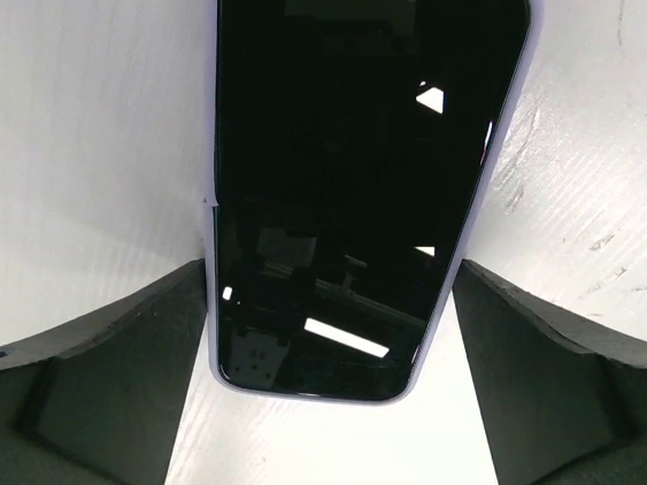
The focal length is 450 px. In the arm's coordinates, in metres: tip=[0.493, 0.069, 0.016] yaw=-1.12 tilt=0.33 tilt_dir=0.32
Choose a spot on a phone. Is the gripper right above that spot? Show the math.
Phone: pixel (368, 60)
Spot straight below the gripper: (330, 268)
Gap right in the picture ≈ 0.010 m
Gap up in the picture ≈ 0.069 m
Picture right, in the arm's axes = (cos(yaw), sin(yaw)) = (cos(-1.12), sin(-1.12)) = (0.436, -0.900)
Picture up, in the arm's axes = (-sin(yaw), cos(yaw)) = (0.900, 0.436)
Move = gap right · picture right + gap up · picture up = 0.010 · (0.436, -0.900) + 0.069 · (0.900, 0.436) = (0.066, 0.021) m
Goal = tip + move = (0.493, 0.069) + (0.066, 0.021) = (0.559, 0.090) m
Distance to move = √(0.066² + 0.021²) = 0.069 m
Lined up (within 0.02 m)? 0.069 ≥ 0.02, so no
